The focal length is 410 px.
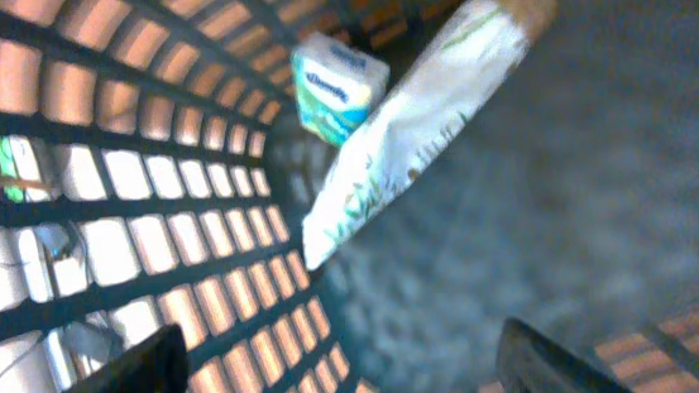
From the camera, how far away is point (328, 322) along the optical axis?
283 mm

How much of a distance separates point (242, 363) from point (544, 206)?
205 mm

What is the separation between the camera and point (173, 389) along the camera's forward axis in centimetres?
8.8

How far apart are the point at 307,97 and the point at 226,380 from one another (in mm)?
167

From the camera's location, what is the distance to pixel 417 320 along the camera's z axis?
287 mm

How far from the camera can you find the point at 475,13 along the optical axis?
23.6cm

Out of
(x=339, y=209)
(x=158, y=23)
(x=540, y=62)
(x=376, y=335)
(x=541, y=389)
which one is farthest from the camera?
(x=376, y=335)

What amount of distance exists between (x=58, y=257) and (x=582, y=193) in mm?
277

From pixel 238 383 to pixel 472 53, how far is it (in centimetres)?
21.4

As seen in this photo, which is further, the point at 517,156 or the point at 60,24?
the point at 517,156

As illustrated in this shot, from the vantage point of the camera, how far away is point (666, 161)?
24.7 centimetres

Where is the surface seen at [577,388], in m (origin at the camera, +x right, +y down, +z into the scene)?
(0.036, 0.031, 0.065)

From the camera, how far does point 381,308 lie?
11.57 inches

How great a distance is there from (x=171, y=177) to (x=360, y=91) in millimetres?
114

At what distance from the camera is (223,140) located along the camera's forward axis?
261 mm

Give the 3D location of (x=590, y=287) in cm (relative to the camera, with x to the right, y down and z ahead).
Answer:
(15.2, 5.7, 25.8)

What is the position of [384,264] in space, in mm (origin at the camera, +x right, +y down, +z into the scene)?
(25, 49, 295)

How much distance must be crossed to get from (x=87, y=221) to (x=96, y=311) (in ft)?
0.117

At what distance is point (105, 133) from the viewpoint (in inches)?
7.17

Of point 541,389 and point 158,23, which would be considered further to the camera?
point 158,23

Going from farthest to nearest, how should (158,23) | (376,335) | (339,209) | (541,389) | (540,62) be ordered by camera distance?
(376,335)
(540,62)
(339,209)
(158,23)
(541,389)

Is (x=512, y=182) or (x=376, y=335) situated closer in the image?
(x=512, y=182)

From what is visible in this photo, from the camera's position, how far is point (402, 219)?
0.959ft
